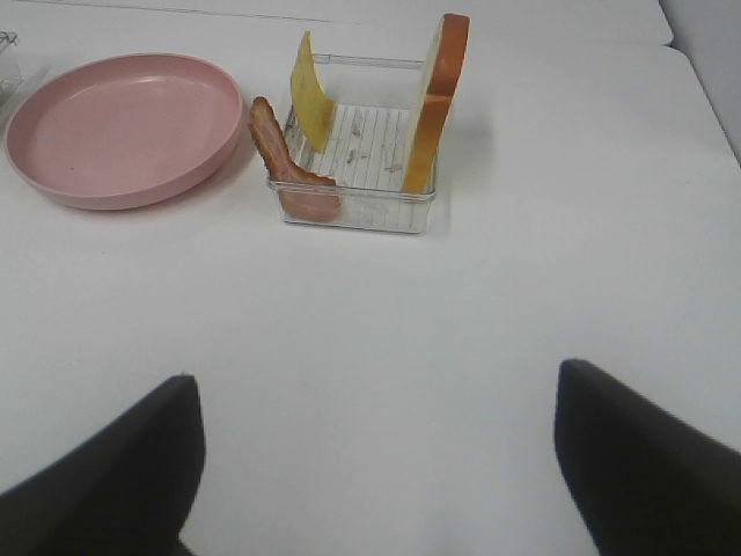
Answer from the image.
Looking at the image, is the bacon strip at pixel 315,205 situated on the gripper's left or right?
left

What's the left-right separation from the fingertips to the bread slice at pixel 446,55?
5.9 centimetres to the right

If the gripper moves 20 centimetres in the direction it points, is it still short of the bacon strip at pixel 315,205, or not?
yes

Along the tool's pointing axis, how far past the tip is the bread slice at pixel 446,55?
approximately 32.4 centimetres

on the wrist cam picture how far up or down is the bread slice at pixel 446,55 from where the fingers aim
5.9 centimetres up

